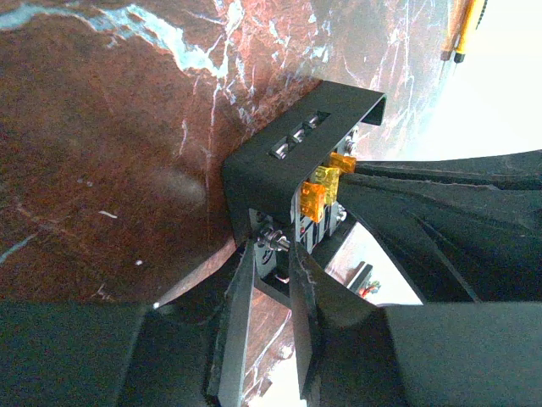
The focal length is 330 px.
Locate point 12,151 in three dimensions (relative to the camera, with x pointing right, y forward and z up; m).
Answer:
(-0.053, 0.067, 0.011)

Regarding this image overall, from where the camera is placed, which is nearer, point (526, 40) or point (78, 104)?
point (78, 104)

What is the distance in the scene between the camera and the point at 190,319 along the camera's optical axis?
0.065 meters

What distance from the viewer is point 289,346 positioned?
31.7 cm

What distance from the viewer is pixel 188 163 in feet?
0.362

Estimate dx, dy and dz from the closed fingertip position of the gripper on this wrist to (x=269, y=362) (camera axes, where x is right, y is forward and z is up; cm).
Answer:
(0.4, 13.2, -11.7)

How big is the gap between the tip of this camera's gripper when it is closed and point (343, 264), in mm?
266

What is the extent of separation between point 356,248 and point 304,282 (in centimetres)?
34.6

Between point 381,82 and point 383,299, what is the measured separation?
582 mm

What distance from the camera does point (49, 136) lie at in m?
0.071

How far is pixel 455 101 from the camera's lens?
21.44 inches

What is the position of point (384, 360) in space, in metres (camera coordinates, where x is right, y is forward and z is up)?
(0.012, 0.036, -0.017)

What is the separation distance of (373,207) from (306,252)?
0.037 metres

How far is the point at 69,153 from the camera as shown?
76 mm

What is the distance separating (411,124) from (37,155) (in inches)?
16.12

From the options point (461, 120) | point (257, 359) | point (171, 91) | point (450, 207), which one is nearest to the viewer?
point (171, 91)

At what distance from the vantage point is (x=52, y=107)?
7.0cm

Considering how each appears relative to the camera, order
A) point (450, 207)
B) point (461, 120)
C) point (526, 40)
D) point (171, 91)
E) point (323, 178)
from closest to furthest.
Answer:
point (171, 91) → point (450, 207) → point (323, 178) → point (526, 40) → point (461, 120)

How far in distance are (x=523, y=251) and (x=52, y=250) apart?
0.460 ft

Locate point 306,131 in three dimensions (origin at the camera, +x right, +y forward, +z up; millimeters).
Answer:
(14, 138, 30)

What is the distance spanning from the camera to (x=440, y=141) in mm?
587

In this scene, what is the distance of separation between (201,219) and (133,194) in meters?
0.036

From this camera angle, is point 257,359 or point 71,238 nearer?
point 71,238

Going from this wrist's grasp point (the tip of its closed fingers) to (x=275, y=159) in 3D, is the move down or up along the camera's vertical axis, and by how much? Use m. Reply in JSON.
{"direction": "up", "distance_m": 0.034}

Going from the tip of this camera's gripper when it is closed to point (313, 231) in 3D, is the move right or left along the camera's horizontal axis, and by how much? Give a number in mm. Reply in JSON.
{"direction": "right", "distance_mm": 27}

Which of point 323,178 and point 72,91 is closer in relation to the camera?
point 72,91

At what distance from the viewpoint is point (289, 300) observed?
0.165 meters
